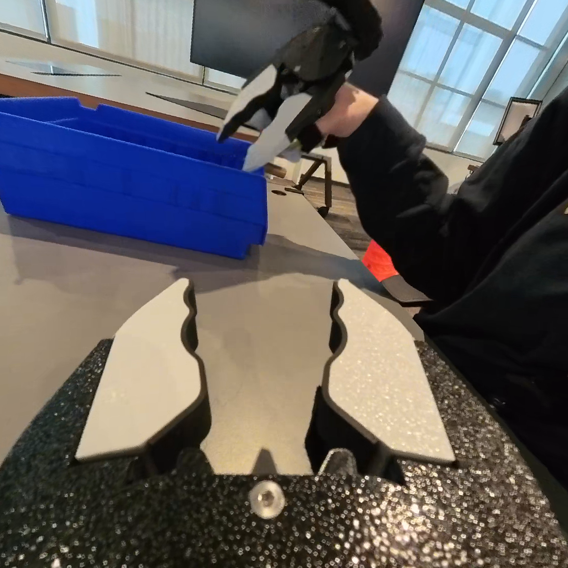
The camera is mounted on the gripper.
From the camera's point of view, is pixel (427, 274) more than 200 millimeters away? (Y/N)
Y
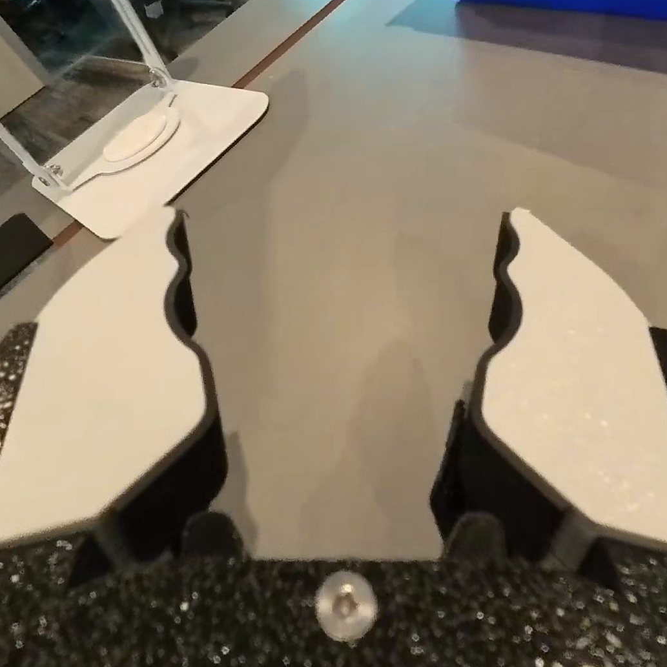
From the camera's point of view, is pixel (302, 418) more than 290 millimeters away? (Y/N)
N
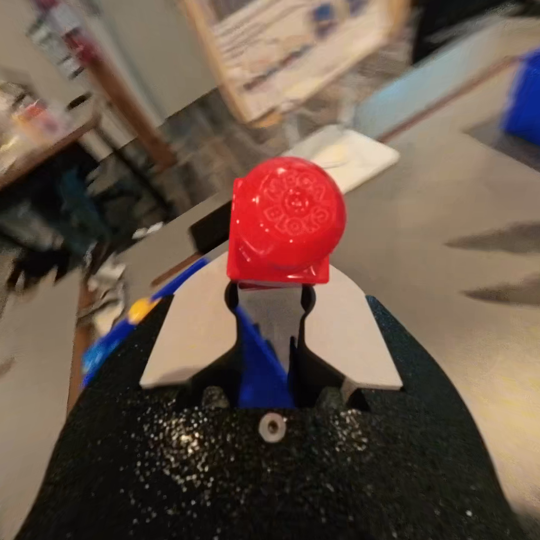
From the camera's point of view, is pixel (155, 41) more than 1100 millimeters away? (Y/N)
Y
